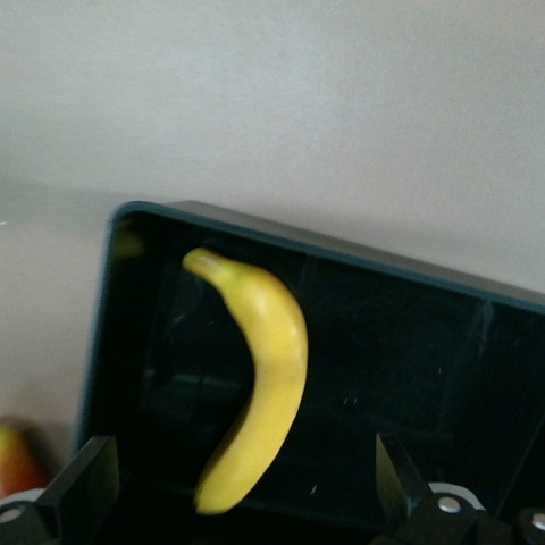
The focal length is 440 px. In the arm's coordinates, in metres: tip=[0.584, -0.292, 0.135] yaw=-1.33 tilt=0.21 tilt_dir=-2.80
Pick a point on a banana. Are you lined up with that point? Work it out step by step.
Banana: pixel (265, 309)
Where the gripper would land: (255, 329)
Gap right in the image ≈ 0.005 m
Gap up in the image ≈ 0.013 m
Image right, in the arm's axes = (cos(yaw), sin(yaw)) = (cos(-1.33), sin(-1.33)) = (0.238, -0.971)
Image up, in the arm's axes = (-sin(yaw), cos(yaw)) = (0.971, 0.238)
Move = gap right × image right + gap up × image up = 0.005 × (0.238, -0.971) + 0.013 × (0.971, 0.238) = (0.014, -0.002) m
Target = tip + move = (0.584, -0.292) + (0.014, -0.002) = (0.598, -0.294) m
Length of the move = √(0.014² + (-0.002)²) = 0.014 m
Lined up (within 0.02 m)? 0.014 < 0.02, so yes
